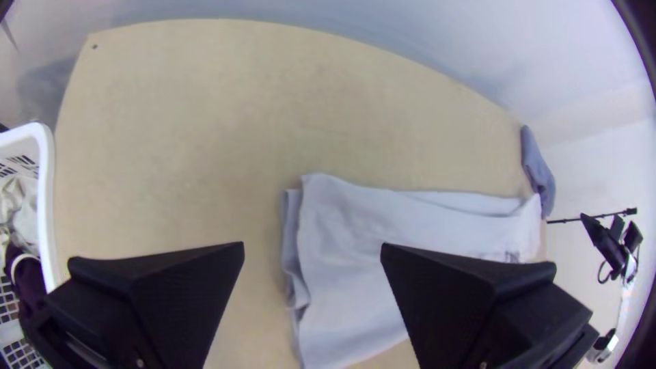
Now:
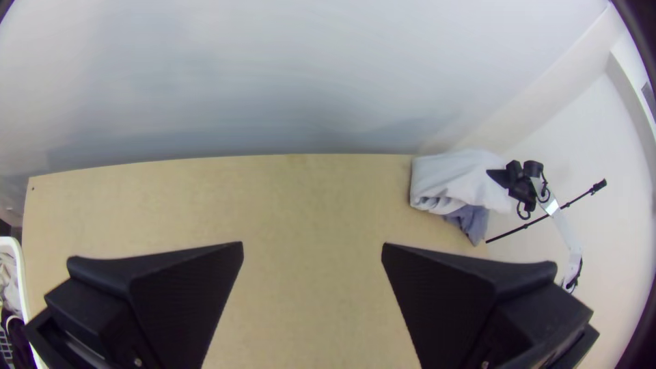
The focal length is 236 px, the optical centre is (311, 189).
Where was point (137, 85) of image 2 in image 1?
out of view
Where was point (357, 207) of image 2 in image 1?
[493, 148]
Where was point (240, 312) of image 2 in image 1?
[425, 235]
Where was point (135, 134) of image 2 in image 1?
[264, 9]
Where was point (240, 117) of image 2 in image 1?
[394, 26]
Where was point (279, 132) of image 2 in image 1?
[417, 55]
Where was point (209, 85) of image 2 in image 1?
out of view
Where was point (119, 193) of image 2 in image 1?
[276, 56]
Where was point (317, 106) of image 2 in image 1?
[460, 44]
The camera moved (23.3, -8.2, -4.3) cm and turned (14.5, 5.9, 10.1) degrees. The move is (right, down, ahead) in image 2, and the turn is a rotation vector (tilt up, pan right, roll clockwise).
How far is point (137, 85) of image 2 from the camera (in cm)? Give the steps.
Match in image 1: out of view, so can't triangulate
Estimated depth ≈ 31.3 cm
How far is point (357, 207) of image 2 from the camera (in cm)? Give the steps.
Match in image 1: (493, 148)
Lens distortion: too large to triangulate
Estimated depth ≈ 47.7 cm
